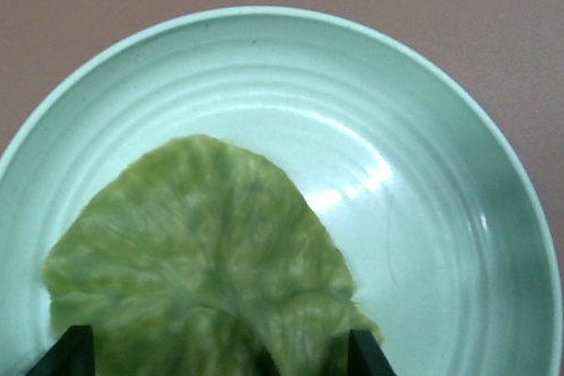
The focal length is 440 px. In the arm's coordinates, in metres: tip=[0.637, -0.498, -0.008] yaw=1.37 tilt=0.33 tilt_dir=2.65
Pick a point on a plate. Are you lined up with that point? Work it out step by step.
Plate: pixel (417, 187)
Spot straight below the gripper: (221, 350)
Gap right in the picture: about 0.078 m
Gap up in the picture: about 0.061 m
Picture right, in the arm's axes = (cos(yaw), sin(yaw)) = (cos(1.37), sin(1.37)) = (0.199, 0.980)
Picture up, in the arm's axes = (-sin(yaw), cos(yaw)) = (-0.980, 0.199)
Move = gap right * picture right + gap up * picture up = 0.078 * (0.199, 0.980) + 0.061 * (-0.980, 0.199) = (-0.044, 0.089) m
Target = tip + move = (0.637, -0.498) + (-0.044, 0.089) = (0.593, -0.409) m
Distance to move = sqrt((-0.044)^2 + 0.089^2) = 0.099 m
Lined up (within 0.02 m)? 0.099 >= 0.02, so no
